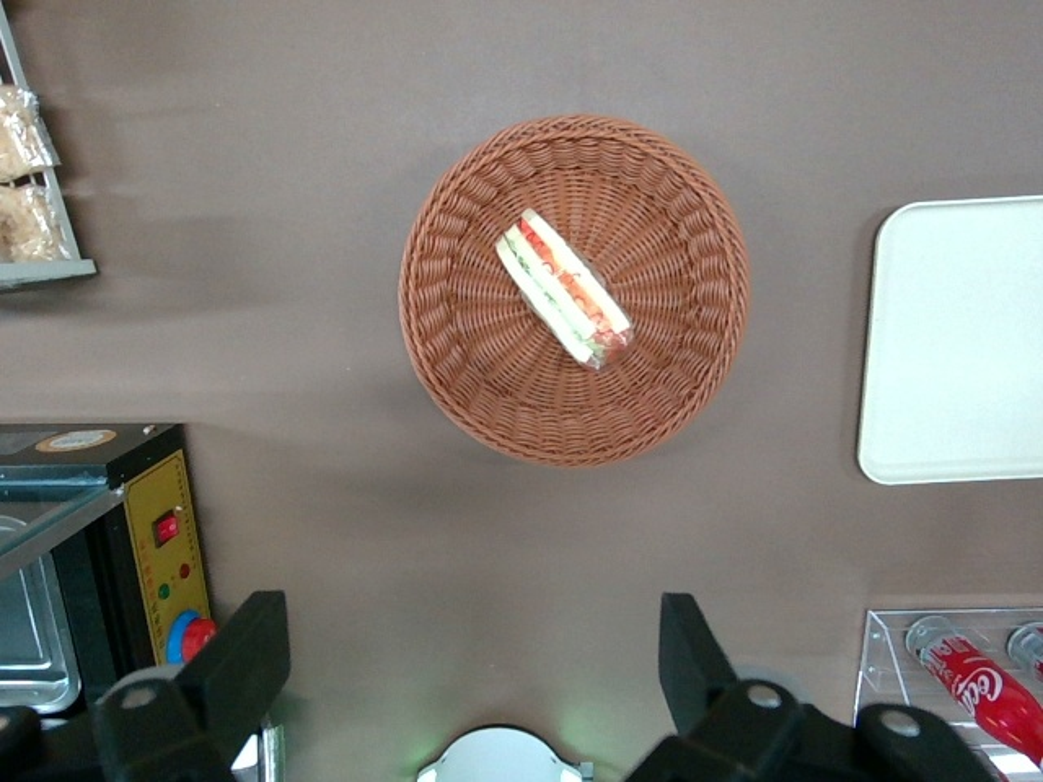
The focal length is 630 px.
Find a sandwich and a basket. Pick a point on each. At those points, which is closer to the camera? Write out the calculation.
Sandwich: at (563, 285), depth ≈ 48.8 cm
Basket: at (473, 383), depth ≈ 58.2 cm
Depths: 48.8 < 58.2
Closer to the camera: sandwich
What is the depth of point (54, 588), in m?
0.504
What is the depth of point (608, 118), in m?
0.488
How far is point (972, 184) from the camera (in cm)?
55.1
